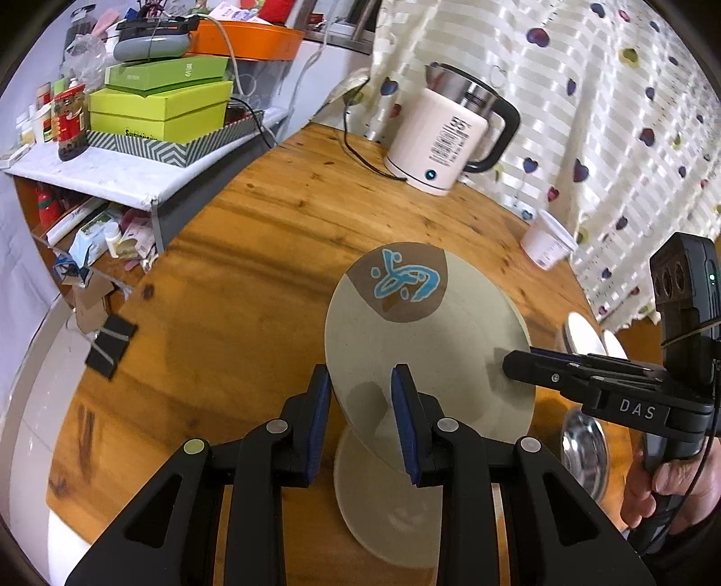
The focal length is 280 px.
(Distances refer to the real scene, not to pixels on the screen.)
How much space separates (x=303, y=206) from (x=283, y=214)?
3.3cm

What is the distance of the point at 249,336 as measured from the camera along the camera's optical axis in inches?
7.70

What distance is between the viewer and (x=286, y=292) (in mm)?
231

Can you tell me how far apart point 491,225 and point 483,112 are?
0.747 feet

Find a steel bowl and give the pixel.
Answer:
(583, 446)

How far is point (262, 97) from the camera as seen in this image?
473mm

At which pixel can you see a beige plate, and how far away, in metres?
(428, 342), 0.156 metres

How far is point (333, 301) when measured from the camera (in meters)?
0.133

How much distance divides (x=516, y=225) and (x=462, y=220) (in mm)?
240

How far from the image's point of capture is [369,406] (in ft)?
0.381

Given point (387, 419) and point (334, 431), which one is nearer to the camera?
point (387, 419)

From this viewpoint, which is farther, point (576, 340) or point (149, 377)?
point (576, 340)

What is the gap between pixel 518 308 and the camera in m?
0.350

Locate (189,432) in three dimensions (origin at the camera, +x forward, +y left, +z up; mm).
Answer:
(139, 108, -83)

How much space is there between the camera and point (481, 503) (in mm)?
45

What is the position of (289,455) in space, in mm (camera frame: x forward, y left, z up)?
(70, 20, -45)

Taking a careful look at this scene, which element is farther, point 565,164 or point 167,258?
point 565,164

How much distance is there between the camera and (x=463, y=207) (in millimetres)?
495

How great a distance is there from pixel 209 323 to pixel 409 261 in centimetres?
15.3
